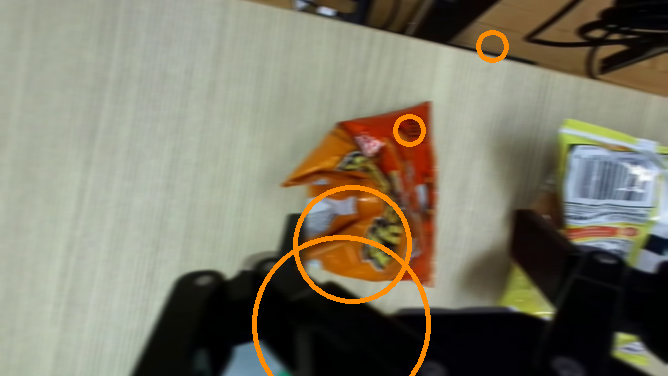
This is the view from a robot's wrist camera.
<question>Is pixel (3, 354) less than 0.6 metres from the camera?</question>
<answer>yes</answer>
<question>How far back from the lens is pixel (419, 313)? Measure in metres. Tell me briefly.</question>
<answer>0.10 metres or so.</answer>
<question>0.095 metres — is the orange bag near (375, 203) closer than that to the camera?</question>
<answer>no</answer>
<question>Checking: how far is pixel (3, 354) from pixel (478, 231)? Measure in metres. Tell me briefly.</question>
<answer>roughly 0.32 metres</answer>
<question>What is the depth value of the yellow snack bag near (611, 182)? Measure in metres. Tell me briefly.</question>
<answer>Roughly 0.20 metres from the viewpoint.</answer>
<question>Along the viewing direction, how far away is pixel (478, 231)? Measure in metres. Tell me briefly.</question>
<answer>Looks like 0.26 metres.</answer>
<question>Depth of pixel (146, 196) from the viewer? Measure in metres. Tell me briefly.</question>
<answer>Looks like 0.25 metres.</answer>
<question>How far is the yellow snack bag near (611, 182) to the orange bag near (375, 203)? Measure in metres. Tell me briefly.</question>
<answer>Approximately 0.13 metres.</answer>
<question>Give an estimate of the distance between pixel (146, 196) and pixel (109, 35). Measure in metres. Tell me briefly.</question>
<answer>~0.10 metres</answer>
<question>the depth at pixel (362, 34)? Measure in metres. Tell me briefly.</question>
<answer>Depth: 0.24 metres.</answer>
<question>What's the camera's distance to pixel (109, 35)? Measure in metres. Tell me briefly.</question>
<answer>Roughly 0.24 metres.</answer>
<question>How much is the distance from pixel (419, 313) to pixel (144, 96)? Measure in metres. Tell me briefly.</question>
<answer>About 0.22 metres, straight-line.</answer>
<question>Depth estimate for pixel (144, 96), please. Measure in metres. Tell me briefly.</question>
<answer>Its depth is about 0.24 metres.</answer>
